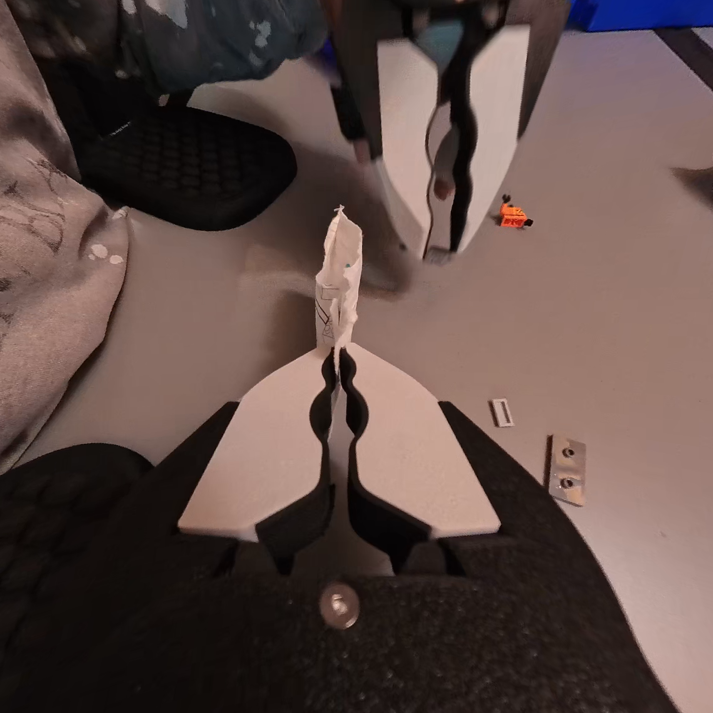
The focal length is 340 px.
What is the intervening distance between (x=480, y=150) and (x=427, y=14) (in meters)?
0.056

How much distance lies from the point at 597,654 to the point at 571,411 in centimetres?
16.6

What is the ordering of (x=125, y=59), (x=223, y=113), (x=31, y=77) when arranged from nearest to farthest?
(x=31, y=77), (x=125, y=59), (x=223, y=113)

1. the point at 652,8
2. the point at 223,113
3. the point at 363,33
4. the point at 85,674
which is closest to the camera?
the point at 85,674

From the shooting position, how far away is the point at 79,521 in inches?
5.40

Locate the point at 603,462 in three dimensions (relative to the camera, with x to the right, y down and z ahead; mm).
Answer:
(126, 55, 177)

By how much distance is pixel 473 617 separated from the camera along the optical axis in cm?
4.8

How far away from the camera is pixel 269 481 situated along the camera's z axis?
7.1 cm

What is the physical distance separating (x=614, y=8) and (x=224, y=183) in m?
0.538

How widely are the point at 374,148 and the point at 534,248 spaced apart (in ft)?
0.518

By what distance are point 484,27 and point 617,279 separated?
0.584ft

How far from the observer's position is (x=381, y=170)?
0.166 meters

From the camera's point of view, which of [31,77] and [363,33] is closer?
[363,33]

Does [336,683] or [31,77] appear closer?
[336,683]

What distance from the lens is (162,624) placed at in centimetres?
4.4

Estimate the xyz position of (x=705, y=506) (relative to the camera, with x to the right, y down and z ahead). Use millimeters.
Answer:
(166, 72, 167)

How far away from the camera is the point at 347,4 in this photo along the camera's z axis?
0.138m

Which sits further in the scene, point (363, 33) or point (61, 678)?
point (363, 33)

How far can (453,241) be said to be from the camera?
0.194m

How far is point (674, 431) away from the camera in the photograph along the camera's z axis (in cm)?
18.7

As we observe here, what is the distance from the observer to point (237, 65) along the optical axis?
0.263m

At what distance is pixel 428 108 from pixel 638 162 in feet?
0.896

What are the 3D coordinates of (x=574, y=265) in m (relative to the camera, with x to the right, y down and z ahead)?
(0.154, -0.064, 0.250)
